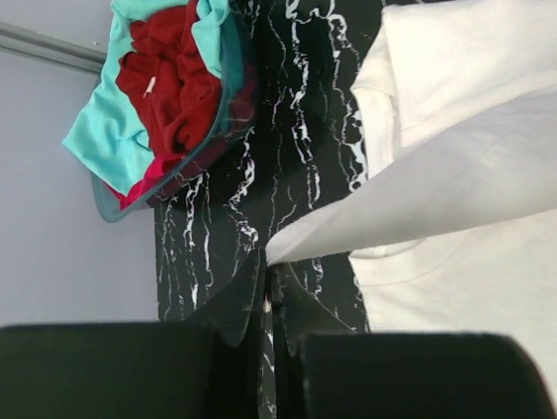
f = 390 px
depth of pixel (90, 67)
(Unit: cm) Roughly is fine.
It's 63 centimeters away.
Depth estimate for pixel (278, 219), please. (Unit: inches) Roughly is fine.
Looks like 16 inches.
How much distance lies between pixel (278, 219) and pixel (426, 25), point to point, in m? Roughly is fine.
That's roughly 0.23 meters.
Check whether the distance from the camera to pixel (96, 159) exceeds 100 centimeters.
No
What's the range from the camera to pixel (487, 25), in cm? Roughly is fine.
Roughly 27 centimeters from the viewpoint.
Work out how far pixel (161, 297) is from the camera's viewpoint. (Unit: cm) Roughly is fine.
About 60 centimeters from the camera.
